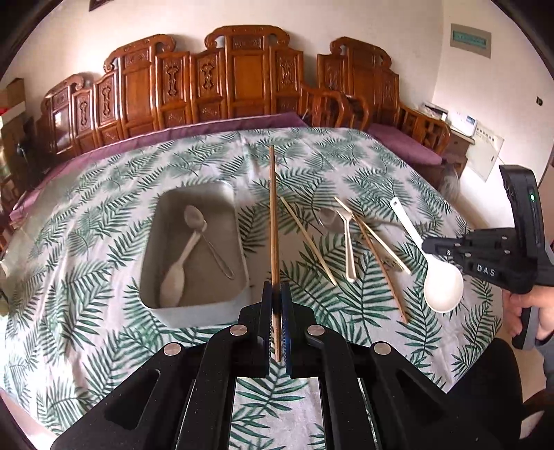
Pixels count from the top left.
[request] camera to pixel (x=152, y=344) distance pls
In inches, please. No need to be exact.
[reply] 8 inches
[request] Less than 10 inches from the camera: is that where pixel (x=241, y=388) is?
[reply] yes
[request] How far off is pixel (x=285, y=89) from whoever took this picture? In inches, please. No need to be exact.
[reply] 43 inches
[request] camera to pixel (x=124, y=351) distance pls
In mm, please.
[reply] 179 millimeters
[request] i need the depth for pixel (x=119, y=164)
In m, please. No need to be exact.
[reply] 0.50 meters
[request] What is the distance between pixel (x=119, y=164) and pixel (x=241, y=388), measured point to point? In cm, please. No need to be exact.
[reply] 67 centimeters
